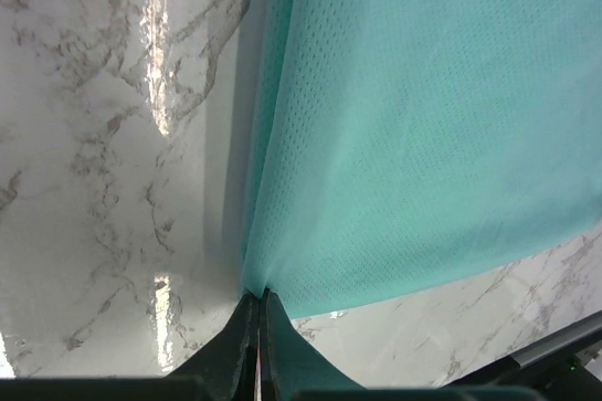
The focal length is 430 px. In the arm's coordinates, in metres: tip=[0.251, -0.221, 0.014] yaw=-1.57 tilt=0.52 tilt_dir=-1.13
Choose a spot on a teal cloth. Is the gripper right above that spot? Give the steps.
Teal cloth: at (430, 148)
Where the gripper would land: (248, 290)
Gap right in the picture: about 0.070 m
Gap up in the picture: about 0.040 m
Picture right, in the arm's axes = (cos(yaw), sin(yaw)) = (cos(-1.57), sin(-1.57)) = (0.001, -1.000)
Picture up, in the arm's axes = (-sin(yaw), cos(yaw)) = (1.000, 0.001)
Move = gap right * picture right + gap up * picture up = 0.070 * (0.001, -1.000) + 0.040 * (1.000, 0.001) = (0.040, -0.070) m
Target = tip + move = (0.251, -0.221) + (0.040, -0.070) = (0.291, -0.291) m
Length of the move = sqrt(0.040^2 + (-0.070)^2) = 0.081 m
Lined up (within 0.02 m)? 0.081 >= 0.02, so no
